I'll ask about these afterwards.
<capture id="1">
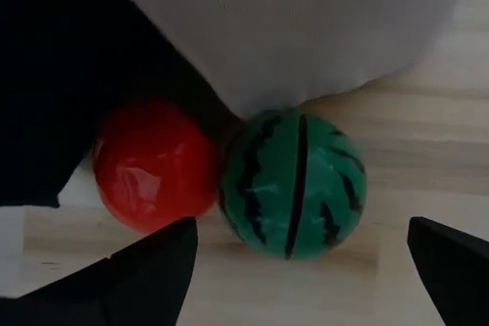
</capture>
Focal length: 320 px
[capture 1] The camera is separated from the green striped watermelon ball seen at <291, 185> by 10.5 centimetres.
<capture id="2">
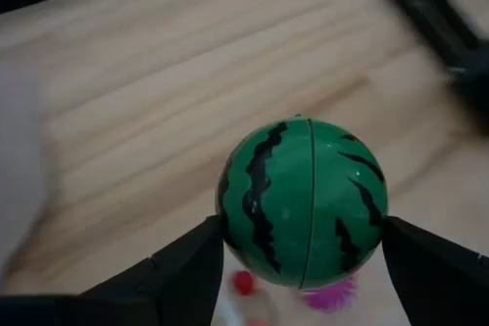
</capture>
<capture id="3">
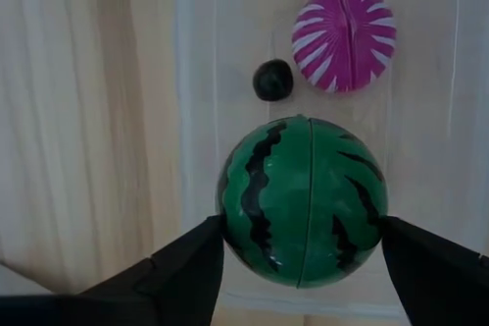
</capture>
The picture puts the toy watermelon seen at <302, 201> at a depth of 9.1 centimetres.
